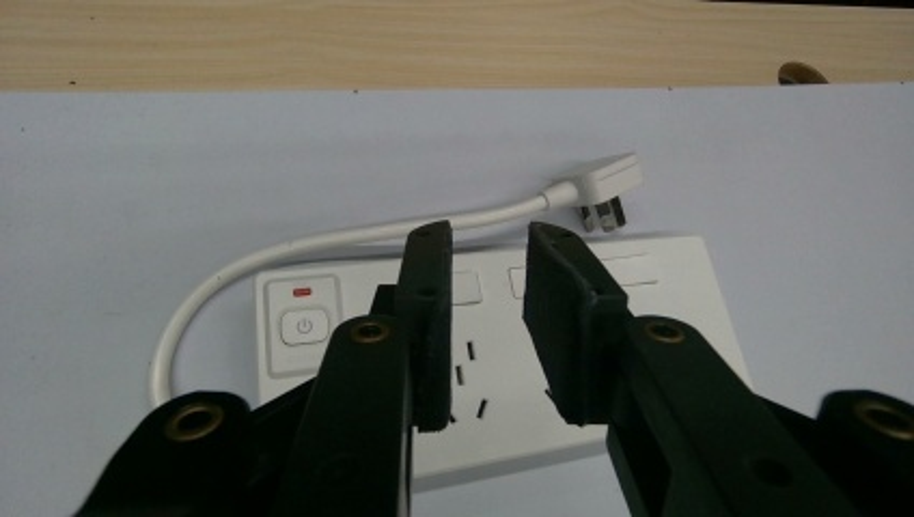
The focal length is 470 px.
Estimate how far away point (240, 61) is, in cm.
26.5
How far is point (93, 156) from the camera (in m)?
0.211
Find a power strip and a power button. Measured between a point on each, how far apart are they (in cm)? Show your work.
Power strip: pixel (505, 436), depth ≈ 18.4 cm
Power button: pixel (307, 322), depth ≈ 18.0 cm
Offset in the image plane ≈ 9.0 cm
Depth offset = 18.4 - 18.0 = 0.4 cm
Distance = √(offset in the image plane² + depth offset²) = √(9.0² + 0.4²) = 9.0 cm
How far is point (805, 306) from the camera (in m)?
0.262
